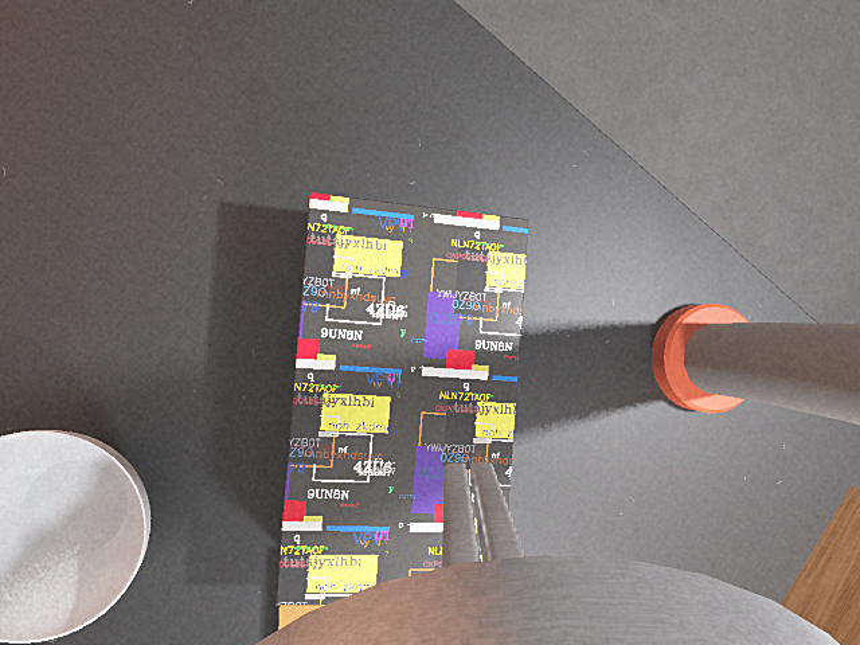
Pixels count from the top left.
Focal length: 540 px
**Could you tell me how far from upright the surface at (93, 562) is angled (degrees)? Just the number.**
42

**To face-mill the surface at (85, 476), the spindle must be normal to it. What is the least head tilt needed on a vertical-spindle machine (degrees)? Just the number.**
0

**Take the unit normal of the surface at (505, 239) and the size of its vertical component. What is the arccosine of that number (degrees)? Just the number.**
0

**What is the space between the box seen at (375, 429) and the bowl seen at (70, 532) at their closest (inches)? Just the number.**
3.1

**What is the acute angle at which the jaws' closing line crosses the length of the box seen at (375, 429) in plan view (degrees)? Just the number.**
84

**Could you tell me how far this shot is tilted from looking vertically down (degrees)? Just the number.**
11

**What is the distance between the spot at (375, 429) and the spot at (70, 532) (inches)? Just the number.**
8.8

